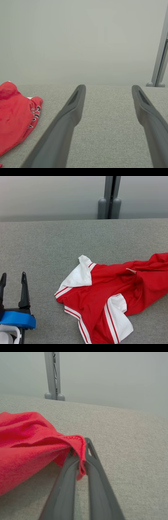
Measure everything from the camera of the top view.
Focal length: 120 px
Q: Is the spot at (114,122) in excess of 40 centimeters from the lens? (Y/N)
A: N
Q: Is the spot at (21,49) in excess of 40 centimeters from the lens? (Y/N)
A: Y
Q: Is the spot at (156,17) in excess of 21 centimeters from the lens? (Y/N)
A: Y
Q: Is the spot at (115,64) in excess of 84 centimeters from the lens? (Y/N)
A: N
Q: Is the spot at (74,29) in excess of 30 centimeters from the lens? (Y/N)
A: Y
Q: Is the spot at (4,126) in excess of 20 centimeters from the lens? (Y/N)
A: Y
